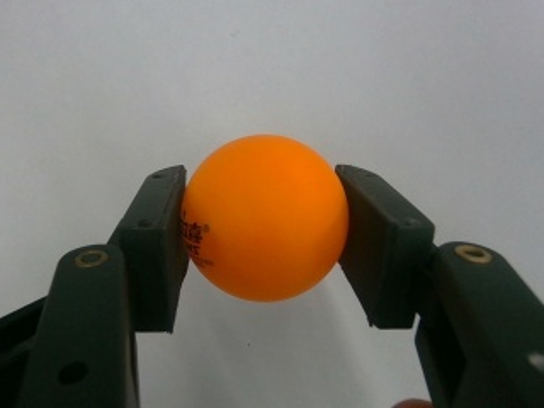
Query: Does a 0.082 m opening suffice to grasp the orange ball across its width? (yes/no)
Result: yes
